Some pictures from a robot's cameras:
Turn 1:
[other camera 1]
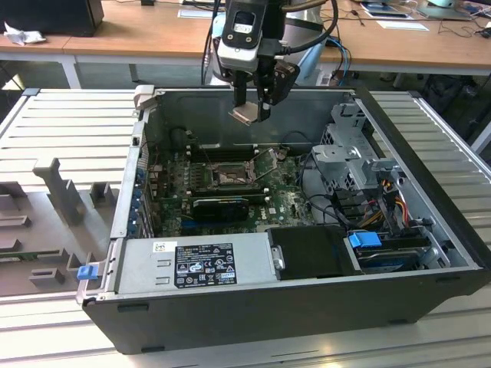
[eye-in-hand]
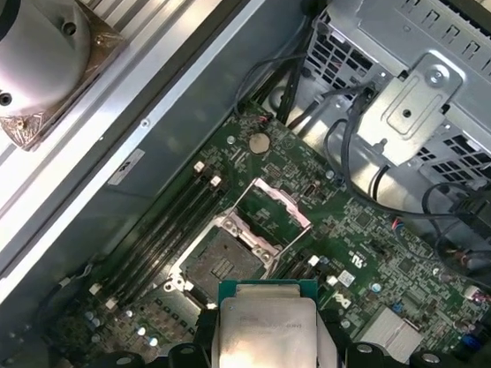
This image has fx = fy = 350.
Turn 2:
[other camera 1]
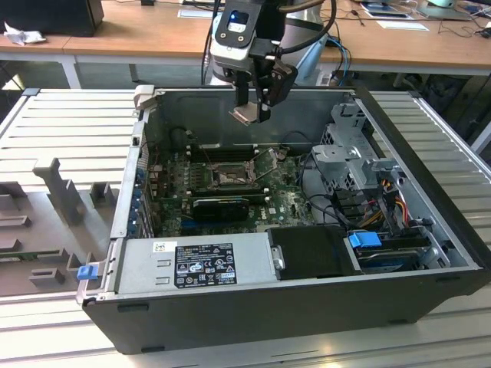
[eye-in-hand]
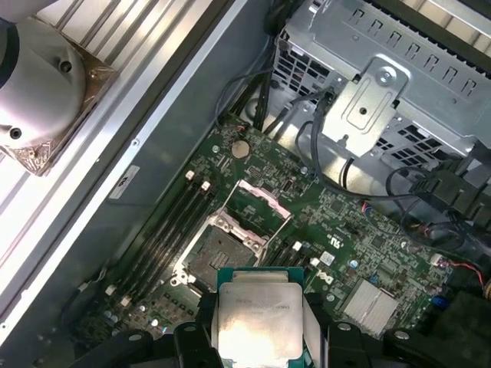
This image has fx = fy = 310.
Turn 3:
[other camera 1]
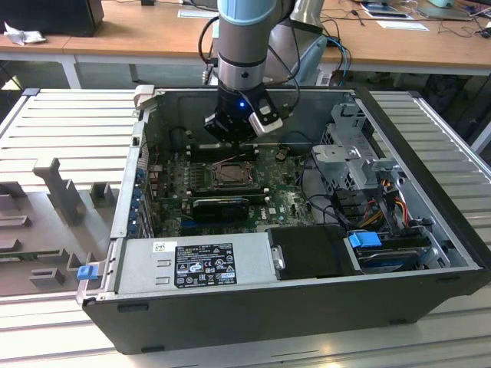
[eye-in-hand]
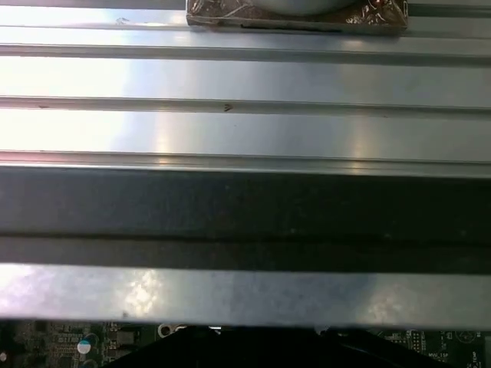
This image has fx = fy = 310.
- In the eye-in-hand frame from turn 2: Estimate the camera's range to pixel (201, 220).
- 33.3 cm.
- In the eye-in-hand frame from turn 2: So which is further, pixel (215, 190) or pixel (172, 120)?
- Pixel (215, 190).
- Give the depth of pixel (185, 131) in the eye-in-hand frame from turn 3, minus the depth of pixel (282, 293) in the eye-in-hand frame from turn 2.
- 6.4 cm.
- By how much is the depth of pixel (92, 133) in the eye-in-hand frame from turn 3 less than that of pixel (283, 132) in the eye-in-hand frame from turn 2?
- 13.7 cm.
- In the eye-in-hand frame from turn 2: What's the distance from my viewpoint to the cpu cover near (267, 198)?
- 33.3 cm.
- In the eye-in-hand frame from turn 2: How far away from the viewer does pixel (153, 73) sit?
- 37.0 cm.
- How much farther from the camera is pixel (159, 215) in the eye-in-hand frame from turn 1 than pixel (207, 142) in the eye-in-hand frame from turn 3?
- 11.6 cm.
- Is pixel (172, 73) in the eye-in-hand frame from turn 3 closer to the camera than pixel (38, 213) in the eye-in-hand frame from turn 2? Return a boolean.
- True
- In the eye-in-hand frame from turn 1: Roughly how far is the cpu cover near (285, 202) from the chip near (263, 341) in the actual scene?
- 18.8 cm.
